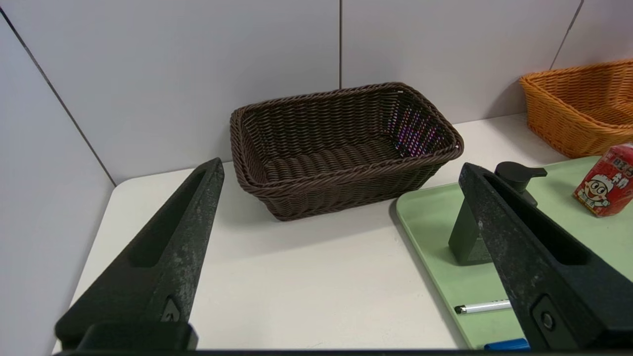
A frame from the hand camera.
<question>A pointer held at the dark pump bottle at <467, 245> should indicate the red snack packet at <603, 193>. Which way in the image does it aim horizontally, left or right? Answer in JSON.</question>
<answer>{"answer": "right"}</answer>
<question>If the picture were rotated 270 degrees clockwise, would the dark pump bottle at <467, 245> appear above or below the red snack packet at <603, 193>? Answer in JSON.</question>
<answer>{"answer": "below"}</answer>
